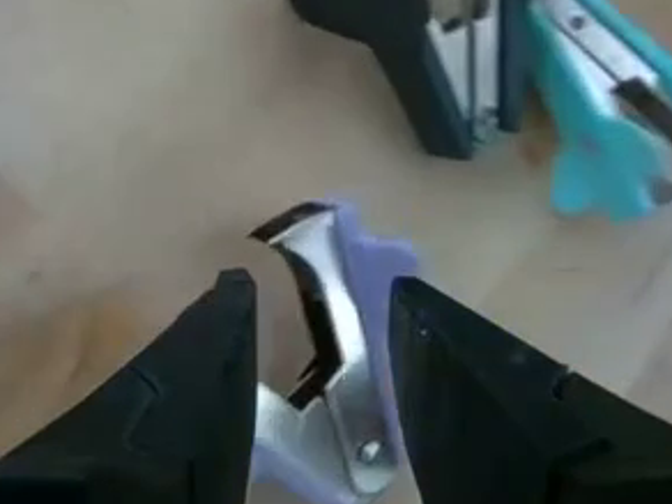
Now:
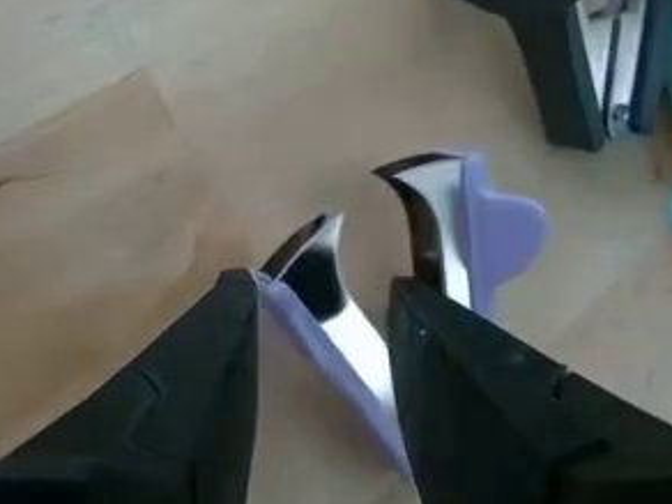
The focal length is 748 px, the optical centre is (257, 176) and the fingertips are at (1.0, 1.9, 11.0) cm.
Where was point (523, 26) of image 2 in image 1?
[382, 49]
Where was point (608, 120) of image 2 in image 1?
[476, 127]
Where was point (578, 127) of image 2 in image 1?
[448, 141]
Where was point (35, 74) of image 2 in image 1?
out of view
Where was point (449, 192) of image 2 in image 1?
[328, 244]
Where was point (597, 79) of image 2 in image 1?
[459, 90]
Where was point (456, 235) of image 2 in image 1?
[342, 283]
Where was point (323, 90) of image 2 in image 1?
[192, 146]
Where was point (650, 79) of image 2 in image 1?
[511, 76]
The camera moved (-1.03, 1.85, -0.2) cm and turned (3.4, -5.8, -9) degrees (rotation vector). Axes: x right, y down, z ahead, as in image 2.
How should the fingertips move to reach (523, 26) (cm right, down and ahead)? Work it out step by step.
In image 1: (382, 49)
Lens distortion: small
With the camera's turn undone = (382, 49) rotated by (-3.4, 5.8, 9) degrees = (475, 119)
Disparity in y = 119 - 26 = 93 px
Pixels from centre = 119 - 176 = -57 px
Depth = (focal length * move down - pixels from centre * move ahead) / disparity = (748 * 1.85 - (-57) * (-0.2)) / 93 = (1383.8 - 11.4) / 93 = 1372.4 / 93 = 14.8 cm
Right of the camera = (x - centre x) * depth / focal length = (523 - 257) * 14.8 / 748 = 5.3 cm
Down from the camera = (y - centre y) * depth / focal length = (26 - 176) * 14.8 / 748 = -3.0 cm
Offset = (right, down, depth) - fingertips = (5.3, -3.0, 14.8) - (1.0, 1.9, 11.0) = (4.3, -4.9, 3.8) cm
Between the fingers? no
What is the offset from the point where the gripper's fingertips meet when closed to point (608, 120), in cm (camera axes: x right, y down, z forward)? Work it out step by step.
In image 1: (476, 127)
Lens distortion: small
With the camera's turn undone = (476, 127) rotated by (-3.4, 5.8, 9) degrees = (562, 212)
Disparity in y = 212 - 120 = 92 px
Pixels from centre = 212 - 176 = 36 px
Depth = (focal length * move down - pixels from centre * move ahead) / disparity = (748 * 1.85 - 36 * (-0.2)) / 92 = (1383.8 - (-7.2)) / 92 = 1391 / 92 = 15.1 cm
Right of the camera = (x - centre x) * depth / focal length = (608 - 257) * 15.1 / 748 = 7.1 cm
Down from the camera = (y - centre y) * depth / focal length = (120 - 176) * 15.1 / 748 = -1.1 cm
Offset = (right, down, depth) - fingertips = (7.1, -1.1, 15.1) - (1.0, 1.9, 11.0) = (6.1, -3.0, 4.1) cm
Between the fingers? no
